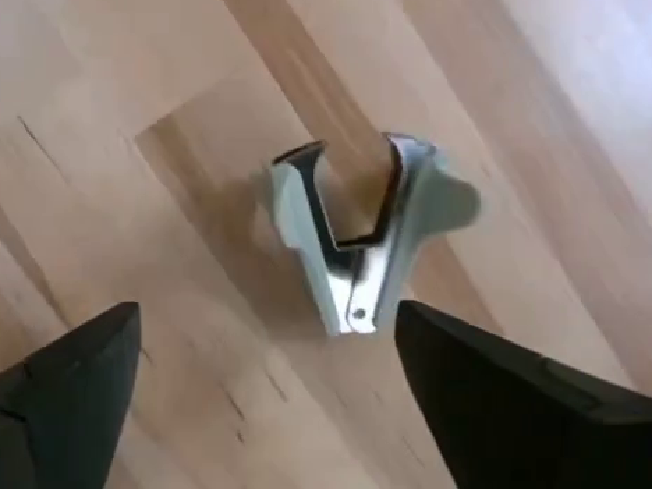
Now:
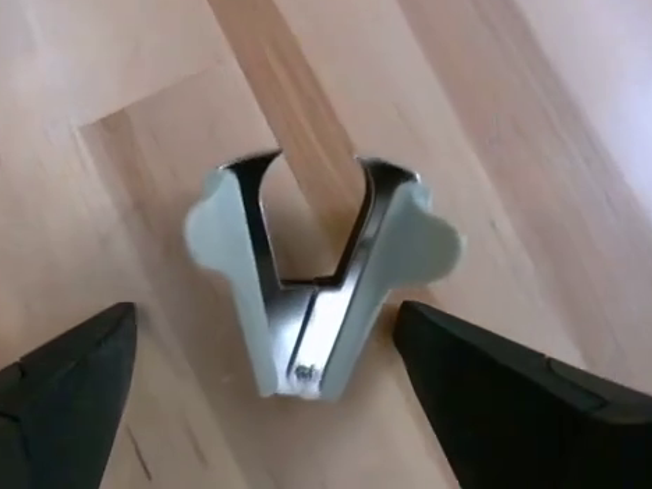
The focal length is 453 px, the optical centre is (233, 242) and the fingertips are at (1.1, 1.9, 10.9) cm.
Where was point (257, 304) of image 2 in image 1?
[321, 267]
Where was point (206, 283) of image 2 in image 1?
[264, 254]
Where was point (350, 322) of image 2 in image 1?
[393, 268]
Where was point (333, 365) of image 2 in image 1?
[383, 304]
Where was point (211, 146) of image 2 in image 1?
[255, 140]
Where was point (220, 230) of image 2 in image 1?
[294, 215]
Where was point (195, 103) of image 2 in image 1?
[233, 105]
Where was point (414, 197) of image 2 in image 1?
[437, 165]
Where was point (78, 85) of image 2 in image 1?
[124, 100]
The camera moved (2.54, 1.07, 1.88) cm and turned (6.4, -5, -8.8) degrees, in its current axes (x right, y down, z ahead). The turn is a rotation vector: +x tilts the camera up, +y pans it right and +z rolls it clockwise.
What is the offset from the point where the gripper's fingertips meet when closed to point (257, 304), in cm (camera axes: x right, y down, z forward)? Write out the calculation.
Match in image 1: (321, 267)
Lens distortion: small
Without the rotation = (321, 267) rotated by (-6.4, 5, 8.8) degrees = (355, 336)
Shift in x = 355 - 257 = 98 px
Pixels from centre = 355 - 233 = 122 px
Depth = (focal length * move right - pixels from centre * move ahead) / shift = (453 * 2.54 - 122 * 1.88) / 98 = (1150.62 - 229.36) / 98 = 921.26 / 98 = 9.4 cm
Right of the camera = (x - centre x) * depth / focal length = (257 - 233) * 9.4 / 453 = 0.5 cm
Down from the camera = (y - centre y) * depth / focal length = (304 - 242) * 9.4 / 453 = 1.3 cm
Offset = (right, down, depth) - fingertips = (0.5, 1.3, 9.4) - (1.1, 1.9, 10.9) = (-0.6, -0.6, -1.5) cm
Between the fingers? maybe
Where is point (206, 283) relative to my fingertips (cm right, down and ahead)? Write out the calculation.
Match in image 1: (264, 254)
Lens distortion: small
Without the rotation = (264, 254) rotated by (-6.4, 5, 8.8) degrees = (298, 313)
Shift in x = 298 - 206 = 92 px
Pixels from centre = 298 - 233 = 65 px
Depth = (focal length * move right - pixels from centre * move ahead) / shift = (453 * 2.54 - 65 * 1.88) / 92 = (1150.62 - 122.2) / 92 = 1028.42 / 92 = 11.2 cm
Right of the camera = (x - centre x) * depth / focal length = (206 - 233) * 11.2 / 453 = -0.7 cm
Down from the camera = (y - centre y) * depth / focal length = (283 - 242) * 11.2 / 453 = 1.0 cm
Offset = (right, down, depth) - fingertips = (-0.7, 1.0, 11.2) - (1.1, 1.9, 10.9) = (-1.8, -0.9, 0.3) cm
Between the fingers? maybe
